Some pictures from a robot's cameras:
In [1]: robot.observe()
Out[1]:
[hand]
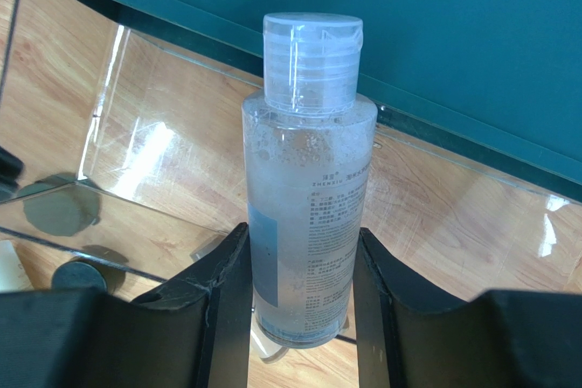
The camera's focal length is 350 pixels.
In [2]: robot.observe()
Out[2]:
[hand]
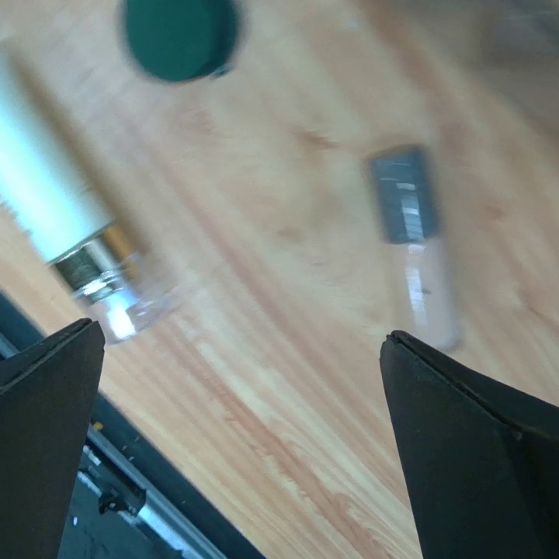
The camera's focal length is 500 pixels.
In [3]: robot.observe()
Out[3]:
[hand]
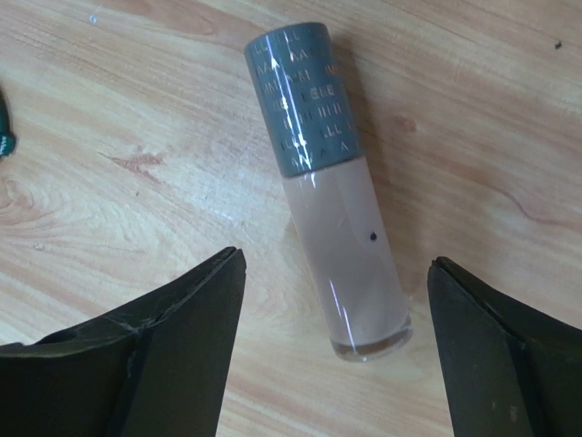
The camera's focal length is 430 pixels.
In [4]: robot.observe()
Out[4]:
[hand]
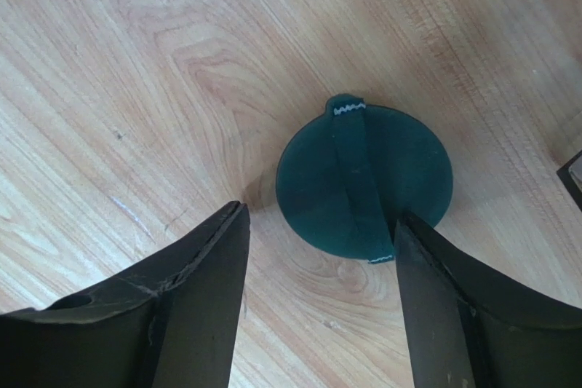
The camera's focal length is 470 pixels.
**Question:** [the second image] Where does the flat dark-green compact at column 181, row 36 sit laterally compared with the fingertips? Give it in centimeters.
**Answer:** 3.0 to the left

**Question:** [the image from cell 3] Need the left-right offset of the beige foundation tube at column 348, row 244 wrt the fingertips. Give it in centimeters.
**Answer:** 0.5 to the right

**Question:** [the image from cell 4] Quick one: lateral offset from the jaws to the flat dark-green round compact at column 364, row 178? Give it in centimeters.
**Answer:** 1.2 to the right

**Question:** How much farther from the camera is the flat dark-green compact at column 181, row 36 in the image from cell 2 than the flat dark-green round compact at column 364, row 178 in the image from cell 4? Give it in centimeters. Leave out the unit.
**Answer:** 11.3

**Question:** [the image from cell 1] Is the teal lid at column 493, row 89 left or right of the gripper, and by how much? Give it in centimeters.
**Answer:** 7.4 to the right

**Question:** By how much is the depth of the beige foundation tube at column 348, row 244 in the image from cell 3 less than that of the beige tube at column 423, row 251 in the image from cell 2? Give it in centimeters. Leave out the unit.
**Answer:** 11.5

